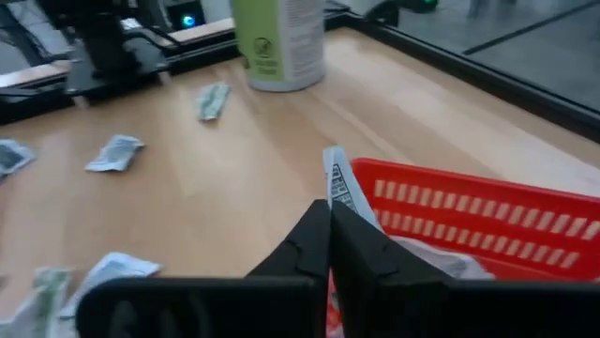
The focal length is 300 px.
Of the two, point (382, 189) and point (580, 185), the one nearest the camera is point (382, 189).
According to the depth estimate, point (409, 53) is 447 millimeters from the camera.
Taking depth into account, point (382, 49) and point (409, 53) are 45 millimeters apart.
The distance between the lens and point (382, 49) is 473 millimeters.
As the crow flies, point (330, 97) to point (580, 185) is 253 millimeters.
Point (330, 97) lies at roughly 375 millimeters from the camera.
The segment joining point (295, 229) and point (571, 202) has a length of 177 millimeters.
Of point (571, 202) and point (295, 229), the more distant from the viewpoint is point (571, 202).
